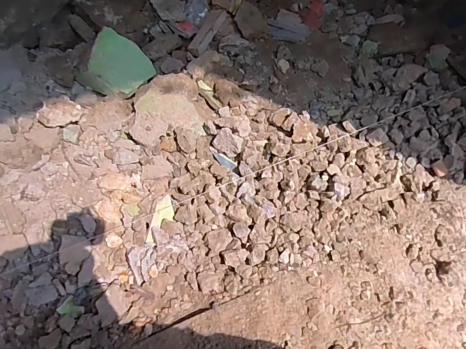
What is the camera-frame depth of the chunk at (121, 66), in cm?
76.2
